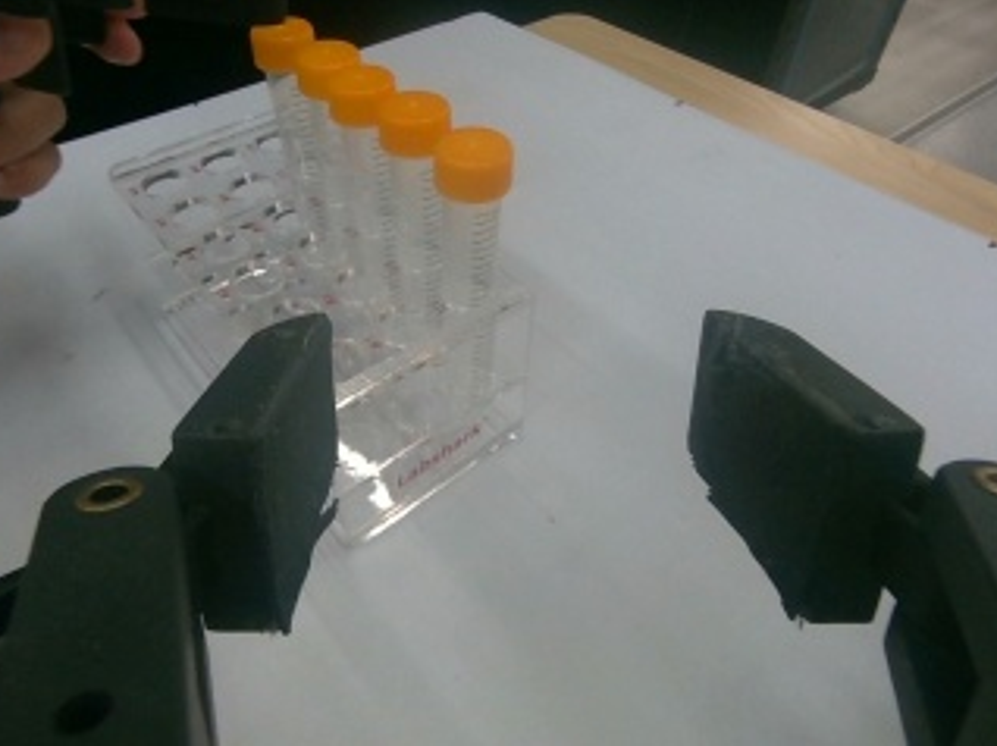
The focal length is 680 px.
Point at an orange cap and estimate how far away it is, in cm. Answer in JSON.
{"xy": [474, 152], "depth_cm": 17.4}
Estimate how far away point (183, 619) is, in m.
0.06
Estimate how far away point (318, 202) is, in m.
0.25
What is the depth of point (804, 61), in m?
1.49
